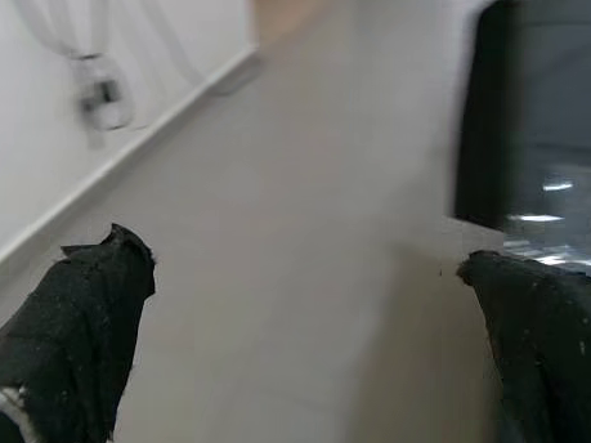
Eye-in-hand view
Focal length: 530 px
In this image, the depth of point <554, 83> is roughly 0.363 m.
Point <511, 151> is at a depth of 0.306 m.
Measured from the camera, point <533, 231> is 0.241 m away.
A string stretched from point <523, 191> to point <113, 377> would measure 0.238 m.
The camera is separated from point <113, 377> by 0.081 m.
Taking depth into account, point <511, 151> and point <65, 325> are 0.289 m apart.
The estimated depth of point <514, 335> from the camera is 0.090 m.
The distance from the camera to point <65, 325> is 0.068 m.
